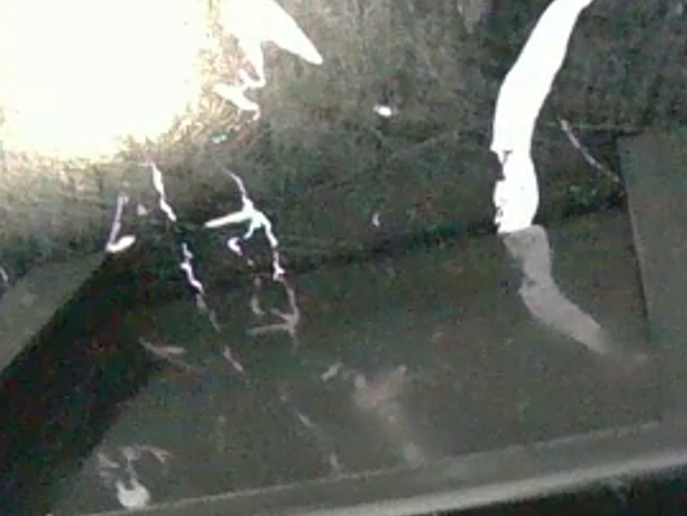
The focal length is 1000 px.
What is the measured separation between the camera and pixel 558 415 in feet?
0.316

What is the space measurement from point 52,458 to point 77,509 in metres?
0.015

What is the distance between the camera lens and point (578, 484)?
69 millimetres

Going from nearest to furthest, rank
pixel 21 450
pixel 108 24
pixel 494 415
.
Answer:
pixel 494 415 < pixel 21 450 < pixel 108 24

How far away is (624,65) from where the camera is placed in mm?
134

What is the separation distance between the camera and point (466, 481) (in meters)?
0.072

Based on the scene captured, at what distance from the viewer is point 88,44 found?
0.483 feet

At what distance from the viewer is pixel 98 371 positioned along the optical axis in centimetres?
14.1

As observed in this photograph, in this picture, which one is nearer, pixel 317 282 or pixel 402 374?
pixel 402 374

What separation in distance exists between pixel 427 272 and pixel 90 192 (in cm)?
5.3

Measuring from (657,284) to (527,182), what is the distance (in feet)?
0.153

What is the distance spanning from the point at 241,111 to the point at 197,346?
0.034 m

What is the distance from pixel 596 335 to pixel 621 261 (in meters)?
0.019

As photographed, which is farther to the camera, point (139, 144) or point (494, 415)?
point (139, 144)

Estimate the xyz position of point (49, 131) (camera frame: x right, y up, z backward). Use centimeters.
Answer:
(-4.2, 1.8, -15.4)

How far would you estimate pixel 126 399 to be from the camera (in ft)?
0.425

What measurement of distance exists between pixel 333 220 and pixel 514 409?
58 mm

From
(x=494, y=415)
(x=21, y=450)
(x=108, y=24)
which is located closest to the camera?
(x=494, y=415)

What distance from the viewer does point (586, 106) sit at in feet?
0.451

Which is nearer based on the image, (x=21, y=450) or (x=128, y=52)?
(x=21, y=450)

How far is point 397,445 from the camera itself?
10.0cm

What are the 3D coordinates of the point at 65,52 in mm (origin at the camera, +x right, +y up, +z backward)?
(-38, 28, -148)

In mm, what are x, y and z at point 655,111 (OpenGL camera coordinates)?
(42, 20, -136)
